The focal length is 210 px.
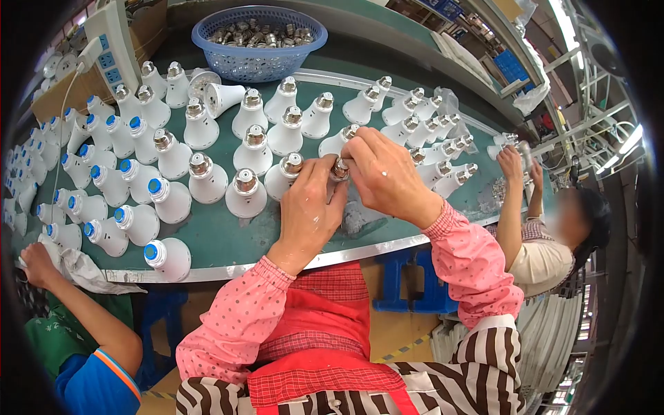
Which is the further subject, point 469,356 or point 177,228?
point 177,228

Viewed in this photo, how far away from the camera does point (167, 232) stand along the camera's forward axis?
25.6cm

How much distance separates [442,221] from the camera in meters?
0.237

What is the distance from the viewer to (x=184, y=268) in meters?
0.244

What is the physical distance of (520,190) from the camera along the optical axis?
38.2cm

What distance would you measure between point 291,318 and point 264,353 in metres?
0.092

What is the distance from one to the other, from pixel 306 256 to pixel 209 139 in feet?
0.814

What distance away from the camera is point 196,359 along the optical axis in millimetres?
175

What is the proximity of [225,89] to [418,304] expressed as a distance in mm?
1058

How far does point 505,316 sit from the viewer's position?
7.77 inches

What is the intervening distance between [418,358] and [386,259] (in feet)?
2.983

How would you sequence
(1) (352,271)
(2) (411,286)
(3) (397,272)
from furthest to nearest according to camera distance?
1. (2) (411,286)
2. (3) (397,272)
3. (1) (352,271)

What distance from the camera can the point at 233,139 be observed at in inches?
12.83

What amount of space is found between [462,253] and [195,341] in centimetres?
39.8

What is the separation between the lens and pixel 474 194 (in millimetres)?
536

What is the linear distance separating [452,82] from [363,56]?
557mm

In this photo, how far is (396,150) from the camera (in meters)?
0.230

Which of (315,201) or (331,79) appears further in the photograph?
(331,79)

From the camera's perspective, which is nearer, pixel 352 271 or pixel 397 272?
pixel 352 271

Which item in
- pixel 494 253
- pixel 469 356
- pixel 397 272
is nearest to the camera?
pixel 469 356

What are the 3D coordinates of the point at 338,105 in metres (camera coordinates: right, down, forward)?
(0.024, -0.233, 0.428)

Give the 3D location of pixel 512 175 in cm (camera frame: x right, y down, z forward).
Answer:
(48.9, -9.6, 39.6)

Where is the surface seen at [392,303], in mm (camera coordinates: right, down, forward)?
(345, 492, 1022)
